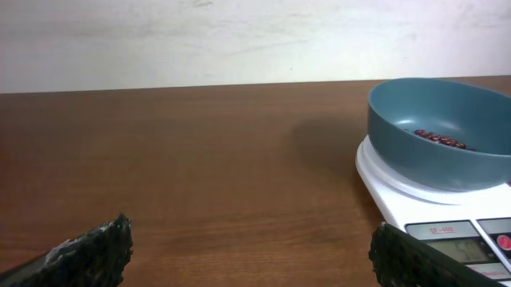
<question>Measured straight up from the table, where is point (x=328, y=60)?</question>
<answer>48 millimetres.</answer>
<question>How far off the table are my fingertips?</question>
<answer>151 millimetres.</answer>
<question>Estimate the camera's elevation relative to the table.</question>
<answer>234 millimetres.</answer>
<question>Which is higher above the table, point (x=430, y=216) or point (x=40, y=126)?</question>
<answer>Point (x=430, y=216).</answer>
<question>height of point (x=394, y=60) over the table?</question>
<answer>44 millimetres.</answer>
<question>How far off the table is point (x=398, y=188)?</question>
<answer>29 millimetres.</answer>
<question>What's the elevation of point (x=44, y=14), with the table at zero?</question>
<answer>157 millimetres.</answer>
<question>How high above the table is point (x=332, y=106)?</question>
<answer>0 millimetres.</answer>
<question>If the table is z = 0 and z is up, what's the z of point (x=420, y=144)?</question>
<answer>97 millimetres.</answer>
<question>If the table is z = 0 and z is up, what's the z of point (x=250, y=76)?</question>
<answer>17 millimetres.</answer>
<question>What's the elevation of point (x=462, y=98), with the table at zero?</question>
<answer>89 millimetres.</answer>
